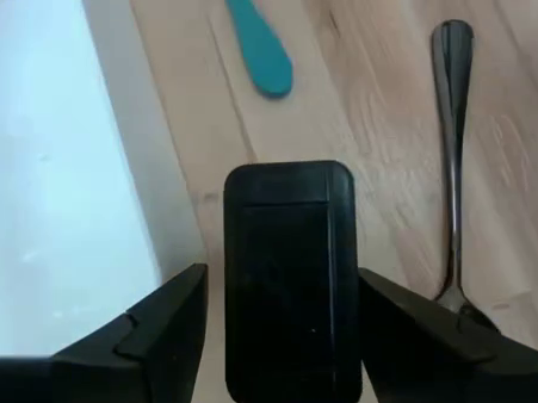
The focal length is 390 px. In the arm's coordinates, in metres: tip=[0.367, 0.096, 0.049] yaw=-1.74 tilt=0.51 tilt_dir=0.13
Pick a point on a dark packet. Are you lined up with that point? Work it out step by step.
Dark packet: pixel (292, 286)
Going straight down, the gripper lands at: (280, 280)
Error right in the image: about 0.004 m
Error up in the image: about 0.000 m
Image right, in the arm's axes = (cos(yaw), sin(yaw)) = (cos(-1.74), sin(-1.74)) = (-0.168, -0.986)
Image up, in the arm's axes = (-sin(yaw), cos(yaw)) = (0.986, -0.168)
Move = error right * image right + error up * image up = 0.004 * (-0.168, -0.986) + 0.000 * (0.986, -0.168) = (-0.001, -0.004) m
Goal = tip + move = (0.367, 0.096) + (-0.001, -0.004) = (0.366, 0.092) m
Distance to move = sqrt((-0.001)^2 + (-0.004)^2) = 0.004 m
Lined up (within 0.02 m)? 0.004 < 0.02, so yes
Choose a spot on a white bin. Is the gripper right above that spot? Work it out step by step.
White bin: pixel (18, 179)
Going straight down, the gripper lands at: (280, 280)
Error right in the image: about -0.134 m
Error up in the image: about 0.046 m
Image right, in the arm's axes = (cos(yaw), sin(yaw)) = (cos(-1.74), sin(-1.74)) = (-0.168, -0.986)
Image up, in the arm's axes = (-sin(yaw), cos(yaw)) = (0.986, -0.168)
Move = error right * image right + error up * image up = -0.134 * (-0.168, -0.986) + 0.046 * (0.986, -0.168) = (0.068, 0.124) m
Goal = tip + move = (0.367, 0.096) + (0.068, 0.124) = (0.435, 0.220) m
Distance to move = sqrt(0.068^2 + 0.124^2) = 0.141 m
Lined up (within 0.02 m)? 0.141 >= 0.02, so no
